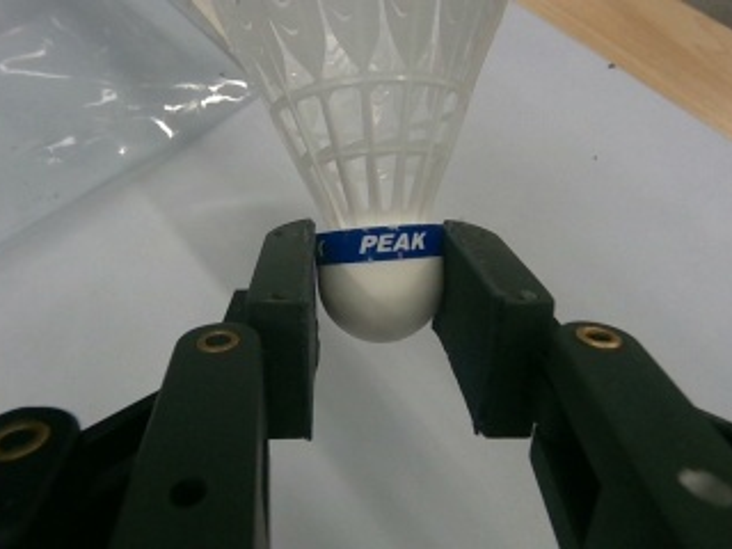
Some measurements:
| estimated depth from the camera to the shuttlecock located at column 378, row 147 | 10.0 centimetres |
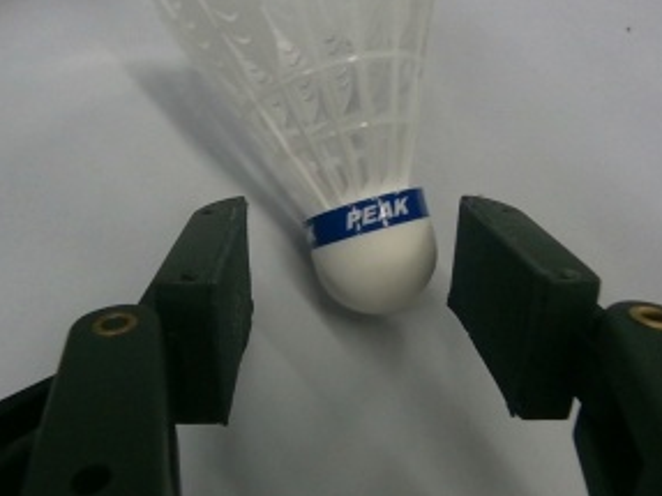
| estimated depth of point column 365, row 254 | 9.0 centimetres |
